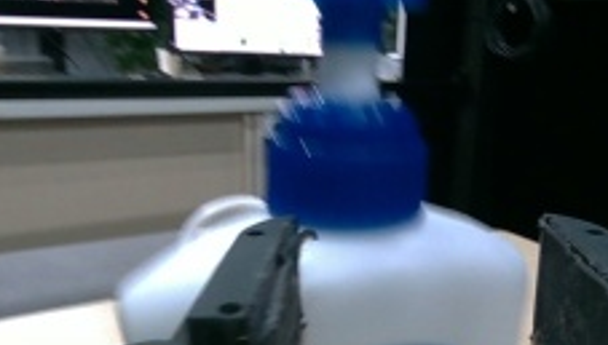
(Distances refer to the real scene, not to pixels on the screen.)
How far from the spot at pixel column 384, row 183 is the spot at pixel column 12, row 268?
2.51 meters.
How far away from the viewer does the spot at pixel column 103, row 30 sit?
1.93 meters.
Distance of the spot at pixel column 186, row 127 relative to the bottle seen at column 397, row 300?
1.63 meters.
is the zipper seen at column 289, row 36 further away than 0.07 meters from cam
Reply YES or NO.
Not found.
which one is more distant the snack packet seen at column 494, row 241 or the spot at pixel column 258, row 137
Not in frame.
